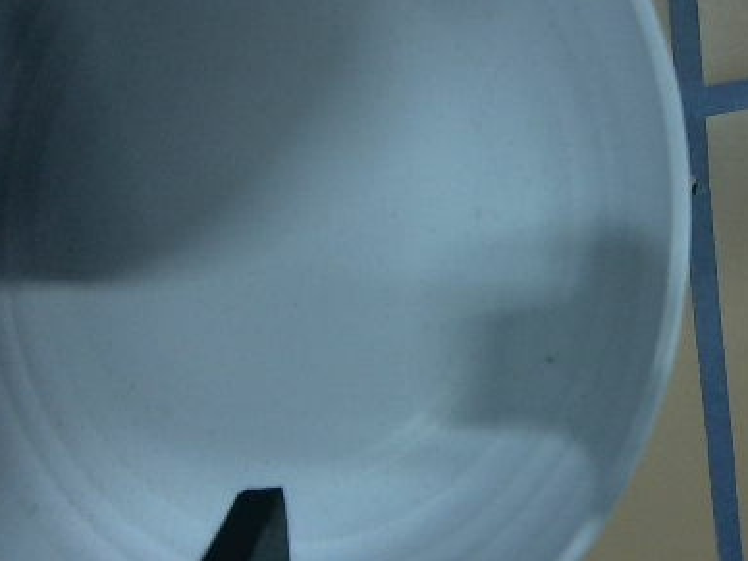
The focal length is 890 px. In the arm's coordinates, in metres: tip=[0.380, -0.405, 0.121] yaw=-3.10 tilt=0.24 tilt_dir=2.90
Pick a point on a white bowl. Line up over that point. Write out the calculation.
White bowl: pixel (286, 164)
Where the gripper would land: (554, 499)
Error right in the picture ≈ -0.044 m
Error up in the picture ≈ 0.052 m
Picture right, in the arm's axes = (cos(yaw), sin(yaw)) = (cos(-3.10), sin(-3.10)) = (-0.999, -0.042)
Picture up, in the arm's axes = (-sin(yaw), cos(yaw)) = (0.042, -0.999)
Move = error right × picture right + error up × picture up = -0.044 × (-0.999, -0.042) + 0.052 × (0.042, -0.999) = (0.046, -0.050) m
Target = tip + move = (0.380, -0.405) + (0.046, -0.050) = (0.426, -0.455) m
Distance to move = √(0.046² + (-0.050)²) = 0.068 m
Lined up already (within 0.02 m)? 0.068 ≥ 0.02, so no
